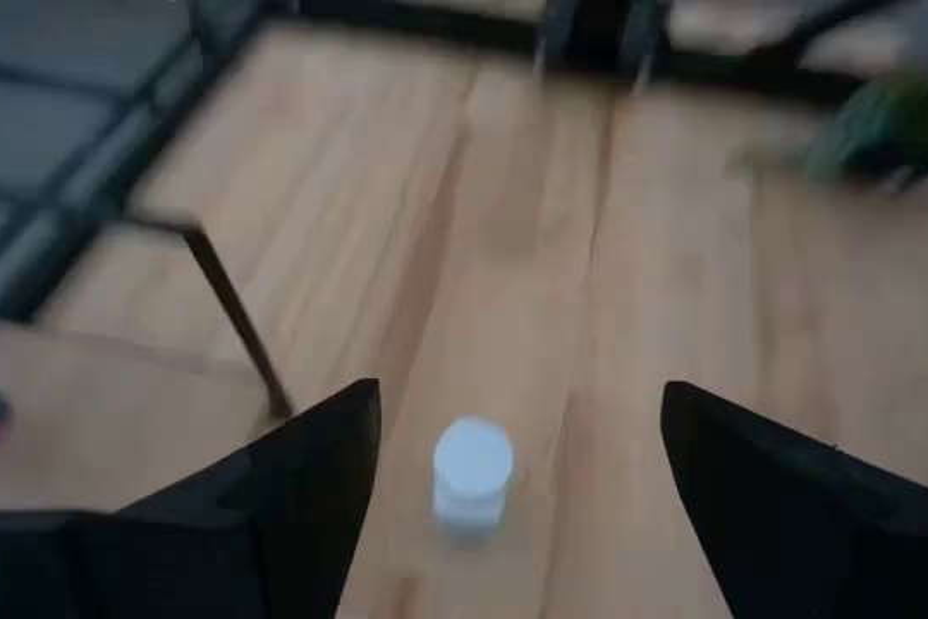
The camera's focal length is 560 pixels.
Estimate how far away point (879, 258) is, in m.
0.472
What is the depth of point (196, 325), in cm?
40.5
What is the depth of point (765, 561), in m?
0.076
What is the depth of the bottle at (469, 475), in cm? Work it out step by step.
Real span ≈ 3.8 cm
Edge pixels: (433, 475), (511, 475)
Apparent span = 511 - 433 = 78 px
Depth = focal length · real span / apparent span = 560 · 3.8 / 78 = 27.3 cm
